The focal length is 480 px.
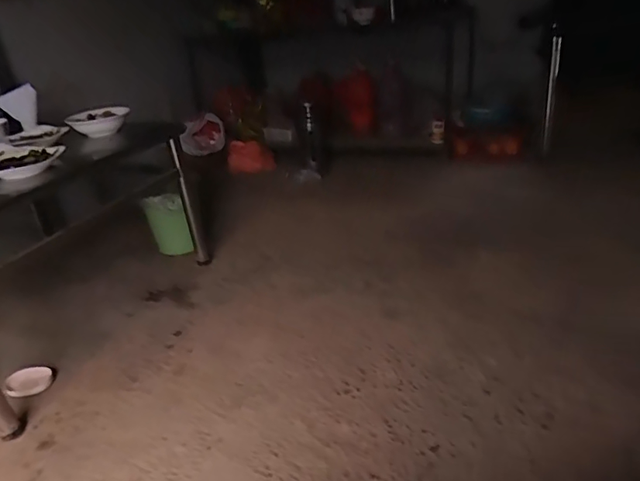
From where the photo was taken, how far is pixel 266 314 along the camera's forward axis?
154.2cm

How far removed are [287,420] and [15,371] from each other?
2.843ft

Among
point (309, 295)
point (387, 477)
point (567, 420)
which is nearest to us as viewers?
point (387, 477)

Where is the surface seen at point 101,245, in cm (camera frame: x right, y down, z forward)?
(-82.3, 1.9, 181.4)

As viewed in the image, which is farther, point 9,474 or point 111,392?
point 111,392

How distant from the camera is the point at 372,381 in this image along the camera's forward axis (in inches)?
48.06

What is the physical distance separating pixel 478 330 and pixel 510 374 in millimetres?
162

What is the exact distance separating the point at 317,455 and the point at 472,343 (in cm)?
52.1

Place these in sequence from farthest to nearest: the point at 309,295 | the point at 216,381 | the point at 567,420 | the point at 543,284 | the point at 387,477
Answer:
the point at 543,284 → the point at 309,295 → the point at 216,381 → the point at 567,420 → the point at 387,477

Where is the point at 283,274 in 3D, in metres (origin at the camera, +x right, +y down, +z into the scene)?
(-0.125, 0.114, 1.632)

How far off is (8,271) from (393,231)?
1338mm

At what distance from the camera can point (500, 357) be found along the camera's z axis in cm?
123.1

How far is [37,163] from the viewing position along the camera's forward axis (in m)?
1.291

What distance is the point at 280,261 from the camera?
173.4 cm

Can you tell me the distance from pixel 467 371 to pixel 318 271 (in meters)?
0.577

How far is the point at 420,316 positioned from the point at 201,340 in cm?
65.6

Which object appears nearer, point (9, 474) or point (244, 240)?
point (9, 474)

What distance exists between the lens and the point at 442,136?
2447 millimetres

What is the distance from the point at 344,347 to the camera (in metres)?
1.340

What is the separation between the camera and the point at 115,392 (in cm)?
126.8

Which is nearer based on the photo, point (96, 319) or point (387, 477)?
point (387, 477)

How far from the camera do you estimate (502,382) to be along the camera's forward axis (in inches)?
45.71

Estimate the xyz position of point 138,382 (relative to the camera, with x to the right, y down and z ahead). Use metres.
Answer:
(-0.494, 0.385, 1.308)
